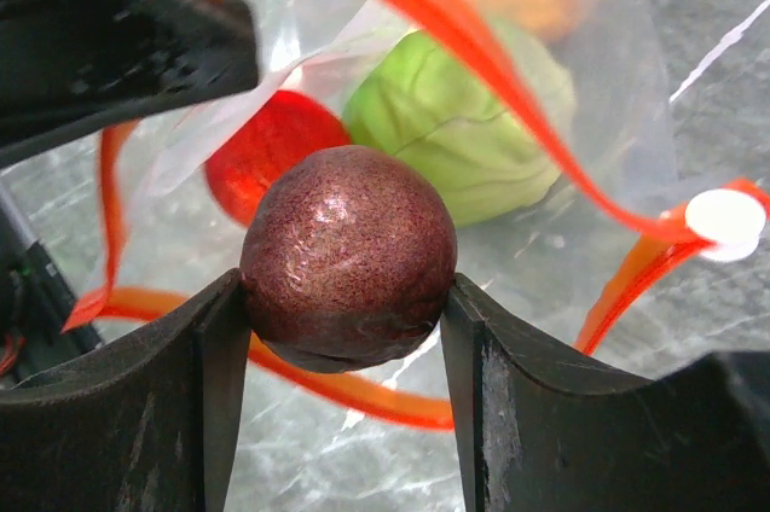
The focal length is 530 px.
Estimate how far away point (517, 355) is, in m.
0.082
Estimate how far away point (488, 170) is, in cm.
21.5
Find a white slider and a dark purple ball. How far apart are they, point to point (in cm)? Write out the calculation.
White slider: pixel (727, 216), depth ≈ 12.2 cm
Dark purple ball: pixel (349, 251), depth ≈ 11.5 cm
Difference in the image plane ≈ 8.9 cm
Depth difference = 12.2 - 11.5 = 0.7 cm
Straight-line distance = √(difference in the image plane² + depth difference²) = √(8.9² + 0.7²) = 8.9 cm
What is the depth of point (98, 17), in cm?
8.3
